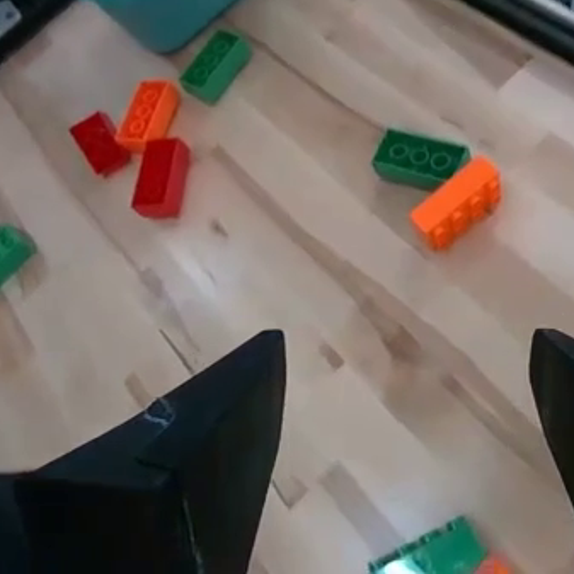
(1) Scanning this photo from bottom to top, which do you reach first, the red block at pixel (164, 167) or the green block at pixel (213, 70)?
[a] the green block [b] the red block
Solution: b
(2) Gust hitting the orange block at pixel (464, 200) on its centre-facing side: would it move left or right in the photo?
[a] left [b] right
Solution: b
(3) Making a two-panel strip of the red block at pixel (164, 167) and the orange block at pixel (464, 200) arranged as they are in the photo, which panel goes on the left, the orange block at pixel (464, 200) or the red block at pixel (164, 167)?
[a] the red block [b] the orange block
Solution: a
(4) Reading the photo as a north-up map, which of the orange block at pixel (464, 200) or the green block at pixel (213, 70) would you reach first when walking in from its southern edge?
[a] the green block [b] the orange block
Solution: b
